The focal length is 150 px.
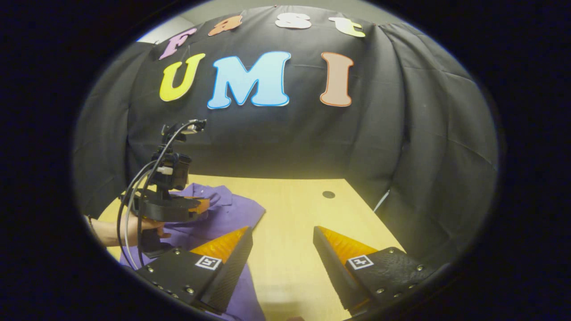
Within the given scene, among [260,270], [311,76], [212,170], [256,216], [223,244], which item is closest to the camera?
[223,244]

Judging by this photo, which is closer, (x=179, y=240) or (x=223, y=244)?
(x=223, y=244)

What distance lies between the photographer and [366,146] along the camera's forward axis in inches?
22.71

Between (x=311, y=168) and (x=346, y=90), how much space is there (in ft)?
1.40

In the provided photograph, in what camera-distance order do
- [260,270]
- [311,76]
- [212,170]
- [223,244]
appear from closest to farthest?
[223,244]
[260,270]
[311,76]
[212,170]

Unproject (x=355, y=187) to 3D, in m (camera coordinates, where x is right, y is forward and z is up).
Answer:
(0.346, 0.650, -0.132)

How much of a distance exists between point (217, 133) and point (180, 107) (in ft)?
0.96

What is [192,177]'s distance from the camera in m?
0.60

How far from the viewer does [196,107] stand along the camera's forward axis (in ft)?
1.71

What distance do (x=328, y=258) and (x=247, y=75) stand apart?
2.164ft

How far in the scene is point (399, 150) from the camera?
0.52 meters

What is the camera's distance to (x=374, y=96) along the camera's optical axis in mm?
492

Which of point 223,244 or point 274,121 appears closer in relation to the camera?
point 223,244

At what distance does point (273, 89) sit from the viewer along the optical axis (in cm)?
48.5

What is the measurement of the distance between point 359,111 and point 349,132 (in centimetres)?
12.1

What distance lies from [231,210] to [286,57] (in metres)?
0.67

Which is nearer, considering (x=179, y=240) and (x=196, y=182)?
(x=179, y=240)

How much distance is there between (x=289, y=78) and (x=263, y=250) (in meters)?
0.65

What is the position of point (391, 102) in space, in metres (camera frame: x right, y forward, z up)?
(0.490, 0.473, 0.325)

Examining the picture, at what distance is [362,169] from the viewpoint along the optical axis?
0.61 m

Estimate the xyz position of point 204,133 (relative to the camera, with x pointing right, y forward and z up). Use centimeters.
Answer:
(-37.1, 55.9, 16.0)

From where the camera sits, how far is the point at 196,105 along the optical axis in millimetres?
520

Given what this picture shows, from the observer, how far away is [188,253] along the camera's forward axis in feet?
0.21
